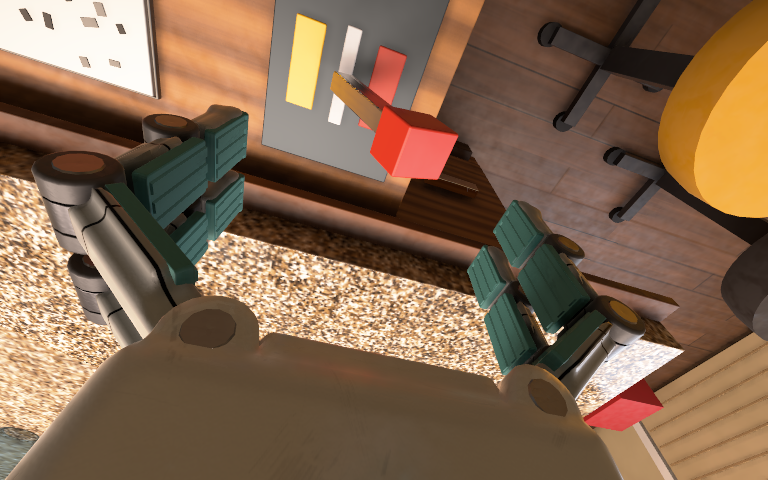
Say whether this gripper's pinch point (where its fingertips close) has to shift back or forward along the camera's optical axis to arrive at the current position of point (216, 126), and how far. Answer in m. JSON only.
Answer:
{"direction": "back", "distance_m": 0.043}

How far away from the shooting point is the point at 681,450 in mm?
2030

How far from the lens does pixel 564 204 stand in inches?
55.67

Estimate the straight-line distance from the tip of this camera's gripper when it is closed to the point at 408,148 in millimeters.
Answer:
90

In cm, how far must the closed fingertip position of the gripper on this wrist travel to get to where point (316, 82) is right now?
27.6

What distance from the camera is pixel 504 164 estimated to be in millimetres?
1307

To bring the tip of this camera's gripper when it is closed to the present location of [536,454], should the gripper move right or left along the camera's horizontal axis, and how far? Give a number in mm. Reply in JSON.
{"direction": "right", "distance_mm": 28}

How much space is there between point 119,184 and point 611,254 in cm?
194.2

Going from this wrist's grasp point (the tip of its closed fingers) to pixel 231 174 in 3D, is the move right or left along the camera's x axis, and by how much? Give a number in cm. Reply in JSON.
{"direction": "left", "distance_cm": 6.2}

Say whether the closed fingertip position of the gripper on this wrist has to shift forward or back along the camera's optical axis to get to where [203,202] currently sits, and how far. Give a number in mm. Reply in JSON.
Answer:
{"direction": "back", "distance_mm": 30}

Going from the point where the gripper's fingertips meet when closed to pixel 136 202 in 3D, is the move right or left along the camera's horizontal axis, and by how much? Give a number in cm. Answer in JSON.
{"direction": "left", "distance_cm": 4.9}

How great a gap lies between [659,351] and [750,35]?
19.84 inches

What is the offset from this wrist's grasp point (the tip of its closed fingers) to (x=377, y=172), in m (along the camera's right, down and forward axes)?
(-0.005, -0.075, 0.276)

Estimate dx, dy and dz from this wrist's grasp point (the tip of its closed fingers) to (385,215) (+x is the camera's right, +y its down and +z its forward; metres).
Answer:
(0.006, -0.016, 0.278)

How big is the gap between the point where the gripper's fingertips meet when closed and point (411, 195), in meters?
0.601

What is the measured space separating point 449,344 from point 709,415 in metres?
2.610

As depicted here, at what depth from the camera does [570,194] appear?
1384 mm

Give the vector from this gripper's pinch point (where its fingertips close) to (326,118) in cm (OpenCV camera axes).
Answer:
(-6.7, -13.3, 23.6)

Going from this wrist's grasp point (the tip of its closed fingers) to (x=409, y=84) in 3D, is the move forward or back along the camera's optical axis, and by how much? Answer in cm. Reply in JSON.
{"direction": "forward", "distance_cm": 21.2}

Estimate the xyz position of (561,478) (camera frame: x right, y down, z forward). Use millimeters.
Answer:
(26, 36, 46)
